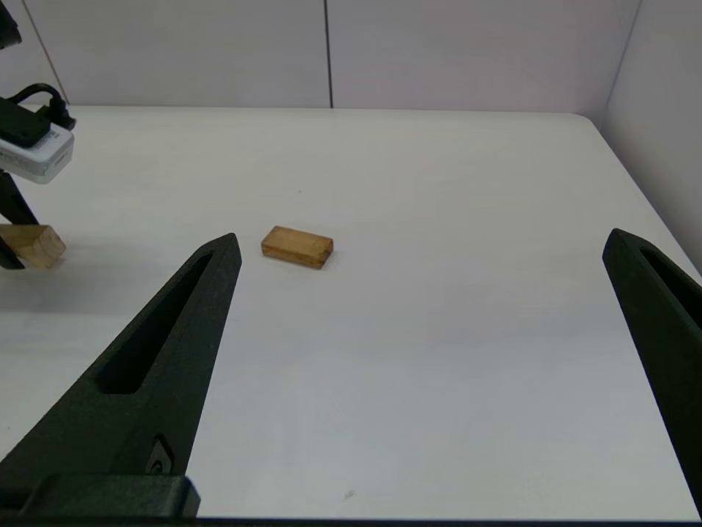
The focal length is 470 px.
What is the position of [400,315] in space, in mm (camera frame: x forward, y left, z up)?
(358, -38, -39)

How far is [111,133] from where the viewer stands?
2.081ft

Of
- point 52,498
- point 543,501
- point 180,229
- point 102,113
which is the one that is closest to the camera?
point 52,498

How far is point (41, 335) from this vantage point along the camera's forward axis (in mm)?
358

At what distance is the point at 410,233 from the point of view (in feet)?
1.45

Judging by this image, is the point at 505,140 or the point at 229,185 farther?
the point at 505,140

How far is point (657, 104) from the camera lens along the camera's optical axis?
0.50 metres

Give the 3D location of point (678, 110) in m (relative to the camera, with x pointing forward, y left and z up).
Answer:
(0.464, -0.336, 0.157)

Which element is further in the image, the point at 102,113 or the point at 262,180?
the point at 102,113

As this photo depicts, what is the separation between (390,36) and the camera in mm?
590

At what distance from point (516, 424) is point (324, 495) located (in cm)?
12.1

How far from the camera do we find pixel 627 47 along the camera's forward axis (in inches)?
22.43

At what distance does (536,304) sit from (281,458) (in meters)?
0.22

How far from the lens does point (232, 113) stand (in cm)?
67.2

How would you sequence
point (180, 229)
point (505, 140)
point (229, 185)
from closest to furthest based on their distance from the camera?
1. point (180, 229)
2. point (229, 185)
3. point (505, 140)

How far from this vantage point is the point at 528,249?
416mm

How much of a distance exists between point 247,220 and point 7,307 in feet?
0.67

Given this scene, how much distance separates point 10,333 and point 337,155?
1.188ft

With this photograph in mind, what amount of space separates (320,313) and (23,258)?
0.26 m

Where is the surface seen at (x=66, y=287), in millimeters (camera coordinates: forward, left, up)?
(400, 233, -20)

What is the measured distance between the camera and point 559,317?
35.0 cm

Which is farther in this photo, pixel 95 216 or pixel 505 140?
pixel 505 140
